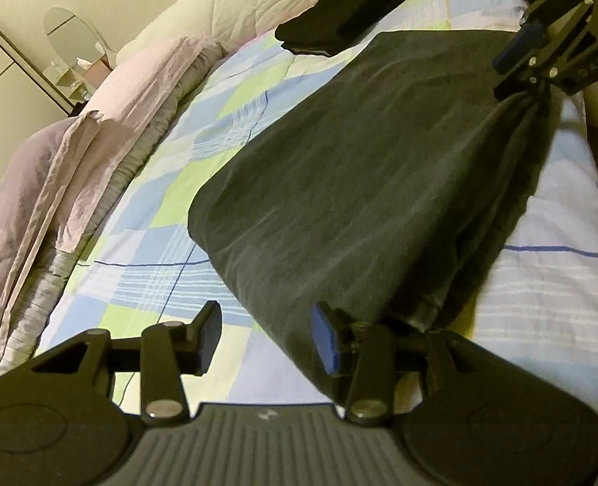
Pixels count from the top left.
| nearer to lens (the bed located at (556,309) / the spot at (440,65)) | bed located at (556,309) |
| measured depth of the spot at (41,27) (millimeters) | 1284 |
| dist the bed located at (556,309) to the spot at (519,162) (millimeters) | 108 |
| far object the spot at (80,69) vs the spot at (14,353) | spot at (80,69) |
